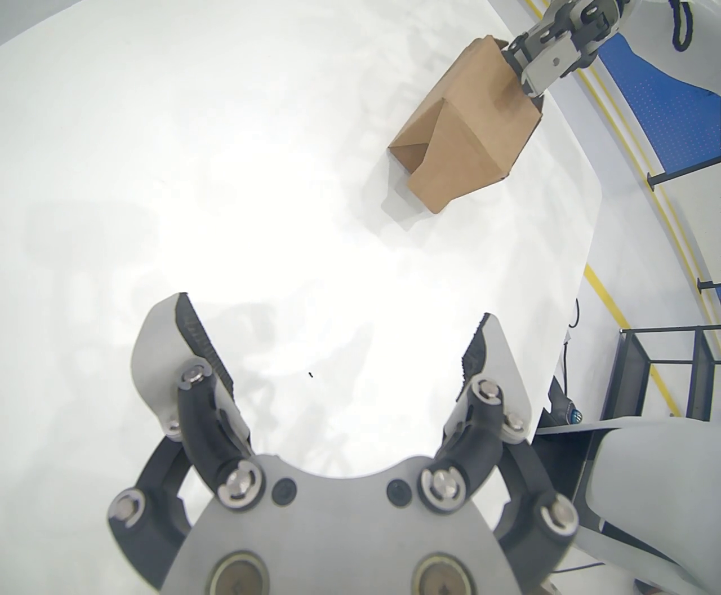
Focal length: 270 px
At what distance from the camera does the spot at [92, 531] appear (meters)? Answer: 0.134 meters.
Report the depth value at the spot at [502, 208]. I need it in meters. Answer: 0.336 meters.
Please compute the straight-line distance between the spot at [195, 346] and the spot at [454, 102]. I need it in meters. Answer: 0.227 meters.
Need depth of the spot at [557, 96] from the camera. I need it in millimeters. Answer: 1731 millimeters.
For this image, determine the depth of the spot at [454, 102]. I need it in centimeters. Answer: 18.7 centimeters.
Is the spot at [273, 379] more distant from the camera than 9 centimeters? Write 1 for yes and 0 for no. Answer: 1
